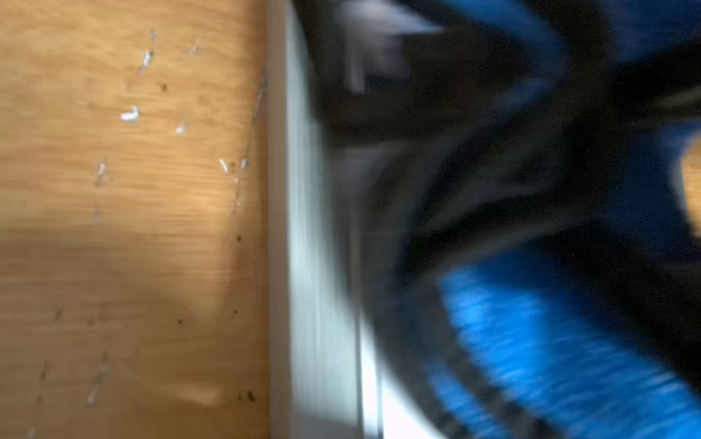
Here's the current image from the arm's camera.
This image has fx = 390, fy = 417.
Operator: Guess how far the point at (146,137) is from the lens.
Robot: 3.6 in
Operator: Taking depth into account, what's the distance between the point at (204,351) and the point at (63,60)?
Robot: 2.7 in
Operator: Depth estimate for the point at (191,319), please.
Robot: 3.5 in
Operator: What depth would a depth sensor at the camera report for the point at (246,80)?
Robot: 4.0 in
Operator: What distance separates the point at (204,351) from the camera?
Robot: 3.5 in
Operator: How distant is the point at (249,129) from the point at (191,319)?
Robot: 1.8 in
